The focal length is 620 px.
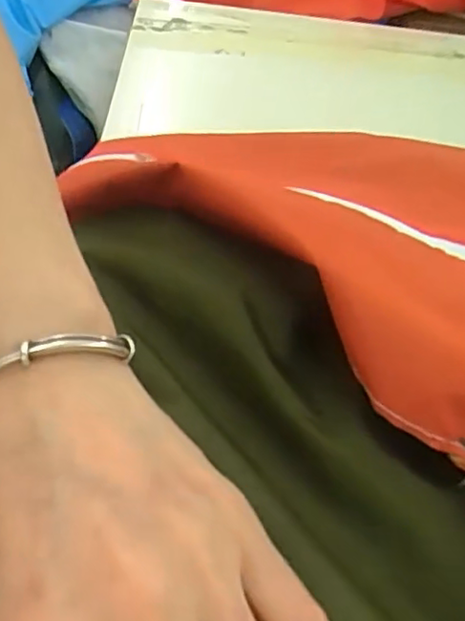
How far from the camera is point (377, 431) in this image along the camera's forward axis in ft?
0.785

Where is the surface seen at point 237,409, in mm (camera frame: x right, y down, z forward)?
(1, 38, 246)

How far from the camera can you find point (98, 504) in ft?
0.516

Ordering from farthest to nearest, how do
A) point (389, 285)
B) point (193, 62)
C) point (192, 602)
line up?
point (193, 62)
point (389, 285)
point (192, 602)

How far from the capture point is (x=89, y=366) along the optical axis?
186 mm

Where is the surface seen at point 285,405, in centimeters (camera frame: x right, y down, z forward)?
(1.8, 3.5, 23.9)

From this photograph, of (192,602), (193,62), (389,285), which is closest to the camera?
(192,602)

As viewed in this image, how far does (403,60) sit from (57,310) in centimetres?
43.0

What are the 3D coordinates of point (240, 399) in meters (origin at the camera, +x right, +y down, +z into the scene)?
(0.002, 0.034, 0.246)

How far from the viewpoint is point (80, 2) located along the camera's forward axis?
1.953 feet

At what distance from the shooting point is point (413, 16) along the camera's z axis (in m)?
0.586

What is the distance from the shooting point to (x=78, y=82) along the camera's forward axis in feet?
1.785

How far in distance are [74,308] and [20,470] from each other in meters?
0.052

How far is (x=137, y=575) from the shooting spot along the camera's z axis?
0.148 metres

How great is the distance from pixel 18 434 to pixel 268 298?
0.122 m

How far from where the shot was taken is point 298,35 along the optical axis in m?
0.509

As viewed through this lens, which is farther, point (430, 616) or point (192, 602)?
point (430, 616)

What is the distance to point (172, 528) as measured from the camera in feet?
0.522

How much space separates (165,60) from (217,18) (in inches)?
3.05

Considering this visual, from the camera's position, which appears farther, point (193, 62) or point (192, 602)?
point (193, 62)

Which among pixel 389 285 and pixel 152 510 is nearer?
pixel 152 510

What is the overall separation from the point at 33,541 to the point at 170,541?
33 millimetres

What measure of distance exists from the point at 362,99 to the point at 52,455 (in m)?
0.453
